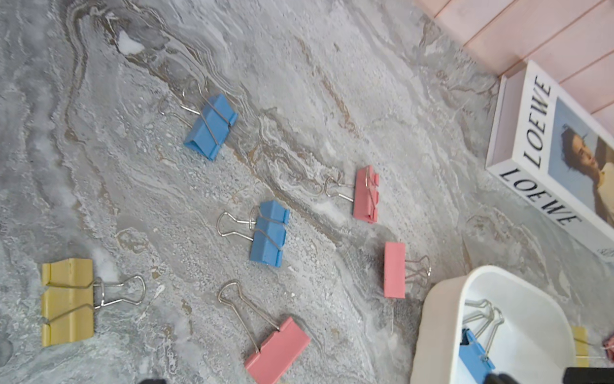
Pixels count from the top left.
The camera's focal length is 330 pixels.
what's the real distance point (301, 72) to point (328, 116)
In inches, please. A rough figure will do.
2 in
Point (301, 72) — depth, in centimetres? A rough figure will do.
36 cm
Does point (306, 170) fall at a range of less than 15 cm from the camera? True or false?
false
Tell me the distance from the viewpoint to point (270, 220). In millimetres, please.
283 mm
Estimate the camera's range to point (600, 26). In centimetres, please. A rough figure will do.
42 cm
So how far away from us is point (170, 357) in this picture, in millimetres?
248 mm
